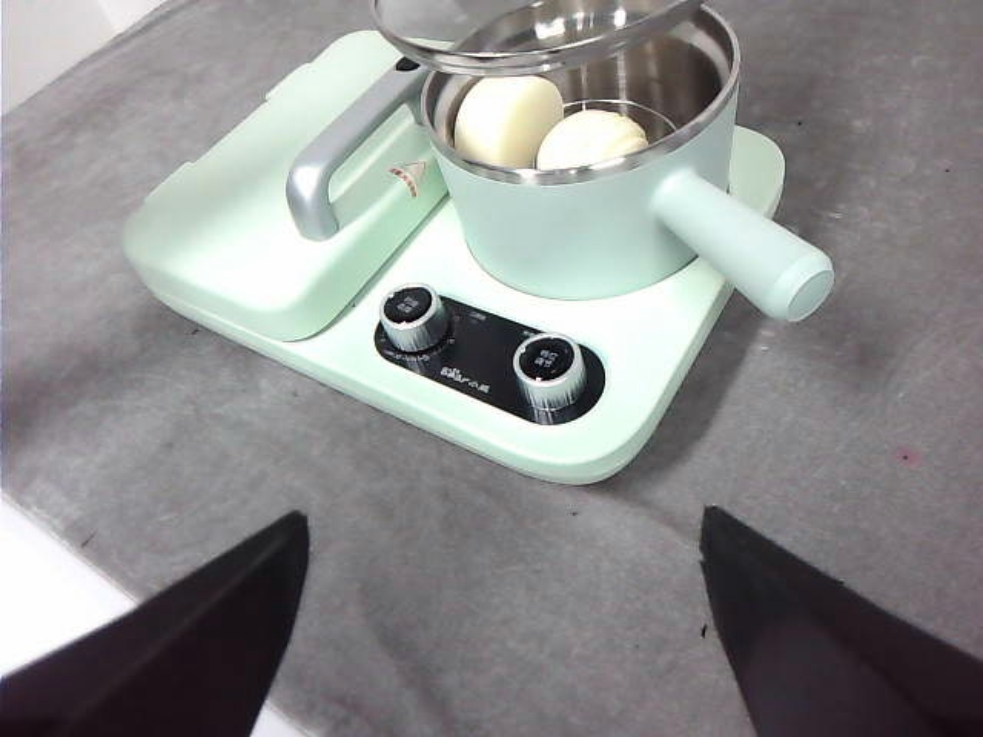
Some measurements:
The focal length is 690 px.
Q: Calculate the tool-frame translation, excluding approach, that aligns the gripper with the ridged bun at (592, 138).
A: Right by 4.4 cm / up by 5.3 cm
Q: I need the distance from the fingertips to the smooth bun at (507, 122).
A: 28.9 cm
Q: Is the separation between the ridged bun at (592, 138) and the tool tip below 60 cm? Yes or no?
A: Yes
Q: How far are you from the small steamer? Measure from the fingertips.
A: 22.5 cm
